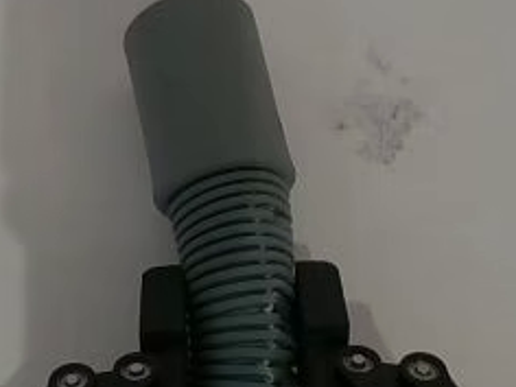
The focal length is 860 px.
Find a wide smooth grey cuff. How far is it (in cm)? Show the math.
Position in the image: (204, 88)
Endpoints: (138, 109), (269, 77)
Size in the image = sqrt((269 - 138)^2 + (109 - 77)^2) = 135 px
True size: about 2.8 cm
Distance = focal length * true size / size in the image = 860 * 2.8 / 135 = 17.8 cm
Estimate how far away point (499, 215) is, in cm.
19.2
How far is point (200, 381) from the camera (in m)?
0.161
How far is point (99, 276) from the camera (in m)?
0.186
